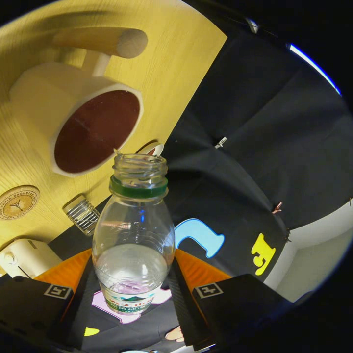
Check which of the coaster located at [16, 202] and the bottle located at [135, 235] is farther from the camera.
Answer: I think the coaster.
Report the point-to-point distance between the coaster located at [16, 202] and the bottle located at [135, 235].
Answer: Looks like 26.6 centimeters.
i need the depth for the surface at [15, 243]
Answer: 18.3 centimeters from the camera.
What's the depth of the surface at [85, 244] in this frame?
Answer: 52.3 centimeters, roughly.
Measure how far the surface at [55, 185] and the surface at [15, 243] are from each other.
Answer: It comes to 19.1 centimeters.
